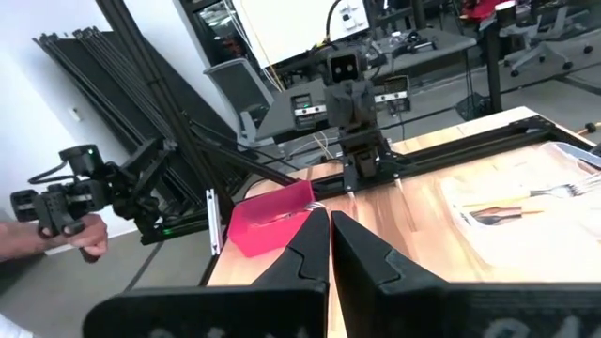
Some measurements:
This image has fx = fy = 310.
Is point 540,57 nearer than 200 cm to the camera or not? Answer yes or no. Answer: No.
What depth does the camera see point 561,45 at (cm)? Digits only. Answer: 296
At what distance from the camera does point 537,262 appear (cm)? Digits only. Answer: 40
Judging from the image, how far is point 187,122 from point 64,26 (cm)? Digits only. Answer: 281
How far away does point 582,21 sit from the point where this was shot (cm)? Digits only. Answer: 285
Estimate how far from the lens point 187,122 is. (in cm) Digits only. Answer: 65
